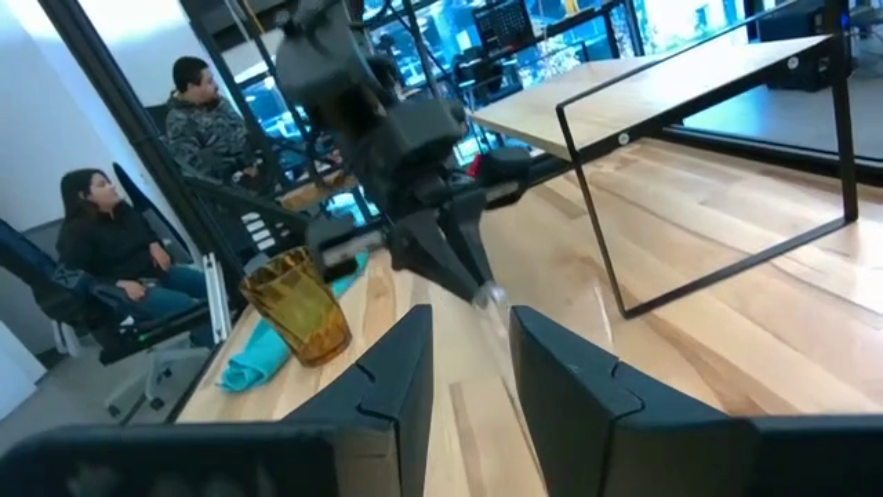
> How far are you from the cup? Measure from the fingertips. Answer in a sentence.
The distance separating the cup from the fingertips is 38.7 centimetres.
